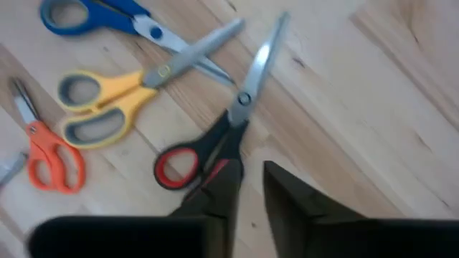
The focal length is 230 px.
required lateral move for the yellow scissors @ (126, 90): Left.
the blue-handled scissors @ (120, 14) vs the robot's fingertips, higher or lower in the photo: Higher.
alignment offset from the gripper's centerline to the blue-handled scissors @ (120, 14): 10.8cm left / 8.0cm up.
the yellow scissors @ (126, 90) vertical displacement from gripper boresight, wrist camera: 1.5cm up.
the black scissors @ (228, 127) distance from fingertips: 10.1cm.
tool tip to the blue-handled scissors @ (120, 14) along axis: 13.2cm.
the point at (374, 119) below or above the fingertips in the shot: Above.
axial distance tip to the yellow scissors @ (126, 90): 11.4cm.
